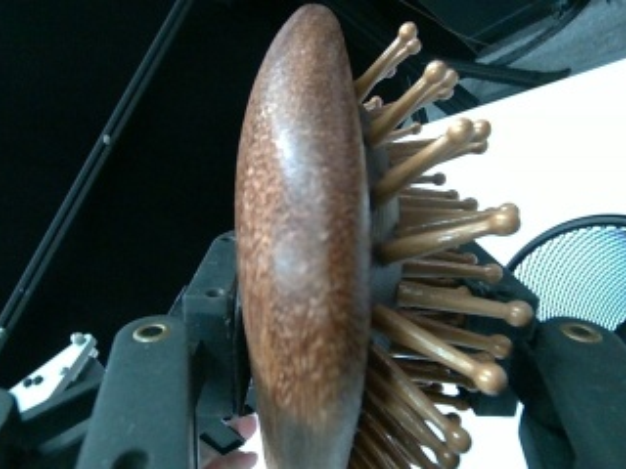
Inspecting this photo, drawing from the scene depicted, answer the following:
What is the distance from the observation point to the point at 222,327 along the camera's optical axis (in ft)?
0.253

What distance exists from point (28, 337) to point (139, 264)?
312 mm

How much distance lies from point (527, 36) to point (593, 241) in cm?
154.5

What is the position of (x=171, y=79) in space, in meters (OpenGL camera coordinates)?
(-0.396, 0.435, -1.174)

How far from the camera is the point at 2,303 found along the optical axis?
99.4 cm

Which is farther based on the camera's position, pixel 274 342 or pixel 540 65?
pixel 540 65

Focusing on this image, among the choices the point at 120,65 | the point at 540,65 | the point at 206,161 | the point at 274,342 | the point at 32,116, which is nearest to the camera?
the point at 274,342

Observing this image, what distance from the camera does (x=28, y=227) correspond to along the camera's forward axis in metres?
1.009

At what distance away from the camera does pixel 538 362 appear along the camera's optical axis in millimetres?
69

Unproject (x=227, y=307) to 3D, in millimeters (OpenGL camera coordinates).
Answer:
(-16, -13, -77)

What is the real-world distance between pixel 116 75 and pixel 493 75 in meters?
1.145

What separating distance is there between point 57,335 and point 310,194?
122.3cm

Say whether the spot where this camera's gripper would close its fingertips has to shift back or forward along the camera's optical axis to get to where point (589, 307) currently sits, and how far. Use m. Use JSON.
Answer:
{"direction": "forward", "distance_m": 0.120}

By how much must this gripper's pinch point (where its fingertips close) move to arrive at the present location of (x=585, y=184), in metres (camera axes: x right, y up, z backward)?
(0.196, 0.043, -0.205)

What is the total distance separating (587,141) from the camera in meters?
0.357

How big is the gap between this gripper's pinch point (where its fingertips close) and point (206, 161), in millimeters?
1199

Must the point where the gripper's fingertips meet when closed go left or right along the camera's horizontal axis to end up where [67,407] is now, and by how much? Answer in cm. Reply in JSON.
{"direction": "left", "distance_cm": 4.5}

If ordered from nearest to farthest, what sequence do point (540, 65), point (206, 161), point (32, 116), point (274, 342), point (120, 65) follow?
point (274, 342)
point (32, 116)
point (120, 65)
point (206, 161)
point (540, 65)

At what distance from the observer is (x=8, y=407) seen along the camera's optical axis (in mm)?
58

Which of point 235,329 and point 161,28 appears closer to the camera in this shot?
point 235,329

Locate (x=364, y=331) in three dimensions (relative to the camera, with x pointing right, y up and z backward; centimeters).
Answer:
(0.7, -1.4, -6.1)

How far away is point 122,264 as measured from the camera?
113.2cm

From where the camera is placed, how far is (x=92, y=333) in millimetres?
1109

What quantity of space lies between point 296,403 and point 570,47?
5.263 feet

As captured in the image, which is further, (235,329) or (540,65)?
(540,65)

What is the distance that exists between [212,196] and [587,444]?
126.3 cm

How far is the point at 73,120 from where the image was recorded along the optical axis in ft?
3.431
